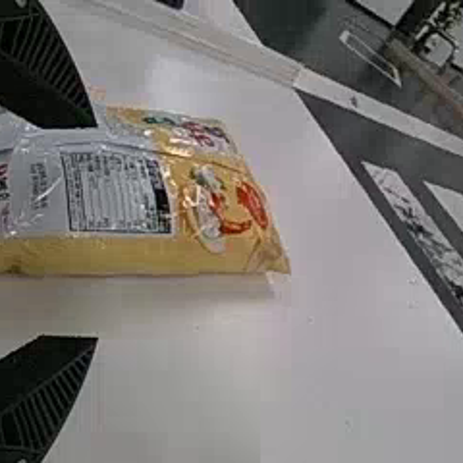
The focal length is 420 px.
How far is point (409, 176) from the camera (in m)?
3.210
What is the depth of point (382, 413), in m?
0.321
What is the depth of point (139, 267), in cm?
27.3
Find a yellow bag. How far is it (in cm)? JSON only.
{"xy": [80, 205], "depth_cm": 24.8}
